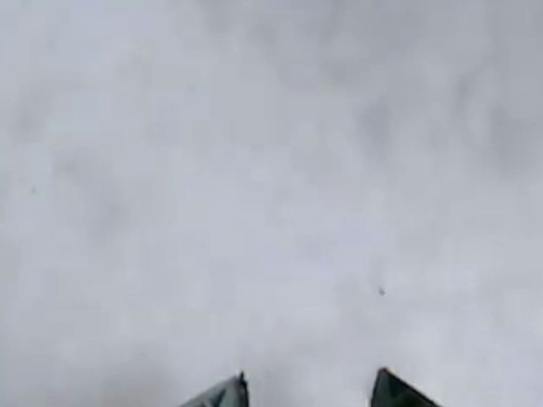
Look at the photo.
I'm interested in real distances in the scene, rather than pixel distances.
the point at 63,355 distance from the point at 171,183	4.0 centimetres
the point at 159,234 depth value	15.5 centimetres
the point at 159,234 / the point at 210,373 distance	3.0 centimetres
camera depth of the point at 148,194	15.8 centimetres
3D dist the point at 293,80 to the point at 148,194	3.8 centimetres
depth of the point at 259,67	16.2 centimetres
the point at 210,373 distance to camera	14.7 centimetres
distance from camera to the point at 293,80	16.0 centimetres
